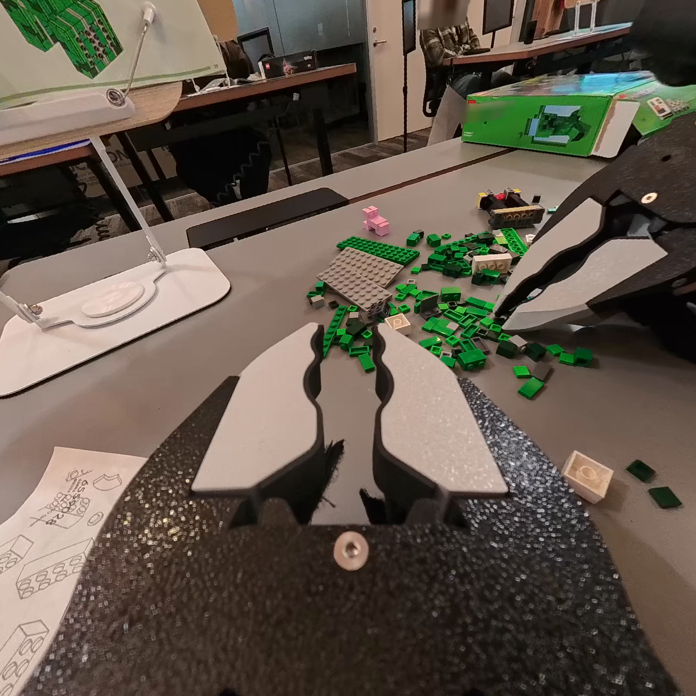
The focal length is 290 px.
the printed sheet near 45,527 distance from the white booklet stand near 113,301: 0.238 meters
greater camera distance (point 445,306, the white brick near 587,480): Point 445,306
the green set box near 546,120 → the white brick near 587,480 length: 0.596 meters
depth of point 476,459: 0.069 meters
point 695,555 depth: 0.123 meters
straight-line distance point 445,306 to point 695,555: 0.189 meters
